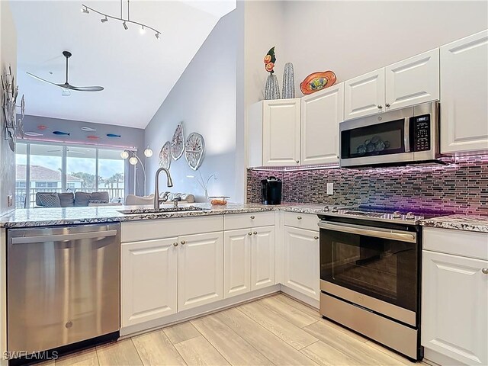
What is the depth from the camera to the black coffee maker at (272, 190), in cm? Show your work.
Edge pixels: (271, 176), (271, 205)
True size across the view ~ 30.8 cm
Apparent size = 205 - 176 = 29 px
Focal length ~ 290 px
Depth = focal length * true size / apparent size = 290 * 30.8 / 29 = 308.0 cm
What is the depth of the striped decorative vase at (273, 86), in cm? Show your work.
Edge pixels: (270, 73), (272, 99)
True size across the view ~ 28.5 cm
Apparent size = sqrt((272 - 270)**2 + (99 - 73)**2) = 26 px
Depth = focal length * true size / apparent size = 290 * 28.5 / 26 = 317.9 cm
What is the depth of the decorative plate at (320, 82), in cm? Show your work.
Edge pixels: (299, 87), (335, 74)
True size across the view ~ 38.3 cm
Apparent size = sqrt((335 - 299)**2 + (87 - 74)**2) = 38 px
Depth = focal length * true size / apparent size = 290 * 38.3 / 38 = 292.3 cm
